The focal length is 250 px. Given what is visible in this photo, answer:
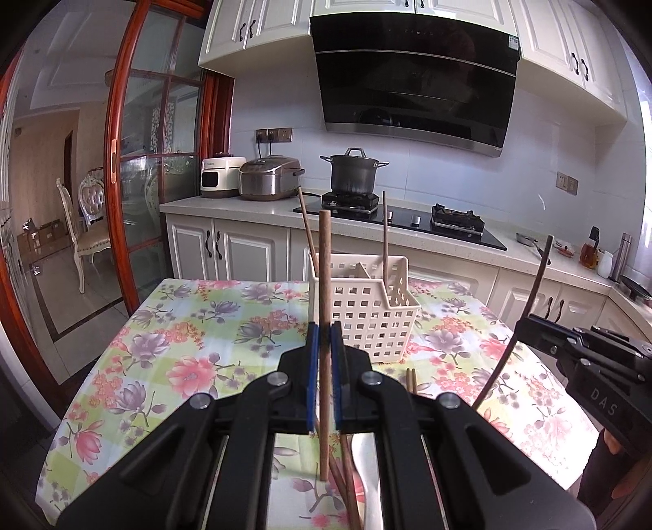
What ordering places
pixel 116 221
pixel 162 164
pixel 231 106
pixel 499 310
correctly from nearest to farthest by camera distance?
pixel 499 310, pixel 116 221, pixel 162 164, pixel 231 106

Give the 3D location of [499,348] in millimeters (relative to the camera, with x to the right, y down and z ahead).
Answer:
(342, 158, 389)

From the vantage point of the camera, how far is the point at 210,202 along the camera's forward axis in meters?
1.130

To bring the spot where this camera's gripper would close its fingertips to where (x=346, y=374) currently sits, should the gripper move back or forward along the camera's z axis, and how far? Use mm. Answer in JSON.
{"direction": "back", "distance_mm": 48}

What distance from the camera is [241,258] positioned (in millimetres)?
1028

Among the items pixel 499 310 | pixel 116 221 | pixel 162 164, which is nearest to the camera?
pixel 499 310

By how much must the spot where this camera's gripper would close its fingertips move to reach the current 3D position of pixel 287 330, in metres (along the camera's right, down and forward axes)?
(-0.065, 0.074, 0.296)

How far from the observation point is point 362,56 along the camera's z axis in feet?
2.610

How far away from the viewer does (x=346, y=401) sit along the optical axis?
0.233 ft

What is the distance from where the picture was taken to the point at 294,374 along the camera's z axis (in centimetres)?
8.5

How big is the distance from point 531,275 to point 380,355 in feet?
2.248

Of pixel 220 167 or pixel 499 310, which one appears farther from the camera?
pixel 220 167

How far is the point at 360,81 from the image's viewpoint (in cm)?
90.3

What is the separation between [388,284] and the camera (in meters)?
0.393

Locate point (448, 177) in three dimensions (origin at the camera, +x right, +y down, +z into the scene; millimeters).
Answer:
(641, -471, 1128)

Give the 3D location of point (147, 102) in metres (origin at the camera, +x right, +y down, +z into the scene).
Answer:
(-0.982, -0.917, 0.896)

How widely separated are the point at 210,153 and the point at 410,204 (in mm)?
1322

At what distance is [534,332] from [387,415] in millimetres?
145

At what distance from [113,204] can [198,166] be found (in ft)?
2.239

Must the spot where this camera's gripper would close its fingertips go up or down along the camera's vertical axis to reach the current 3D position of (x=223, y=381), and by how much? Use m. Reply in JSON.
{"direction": "down", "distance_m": 0.121}

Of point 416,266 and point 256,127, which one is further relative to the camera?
point 256,127

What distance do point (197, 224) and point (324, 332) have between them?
1.124 meters

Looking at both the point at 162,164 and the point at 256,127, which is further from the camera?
the point at 256,127

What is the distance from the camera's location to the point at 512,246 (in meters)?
0.760

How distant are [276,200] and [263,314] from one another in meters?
0.818

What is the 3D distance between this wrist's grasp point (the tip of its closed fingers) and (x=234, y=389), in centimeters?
23.8

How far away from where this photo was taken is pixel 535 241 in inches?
32.28
